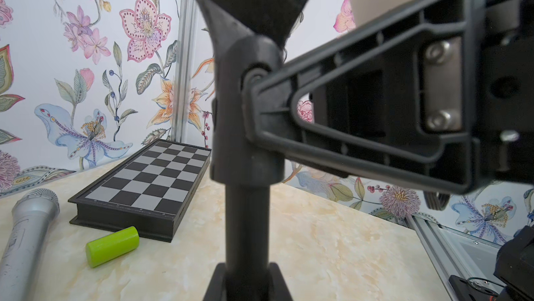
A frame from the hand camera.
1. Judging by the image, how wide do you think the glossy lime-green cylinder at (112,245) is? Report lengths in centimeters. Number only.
3
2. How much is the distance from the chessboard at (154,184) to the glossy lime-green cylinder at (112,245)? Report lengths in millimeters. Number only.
138
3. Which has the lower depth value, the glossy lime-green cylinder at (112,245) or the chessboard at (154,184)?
glossy lime-green cylinder
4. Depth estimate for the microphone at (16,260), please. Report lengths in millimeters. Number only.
239
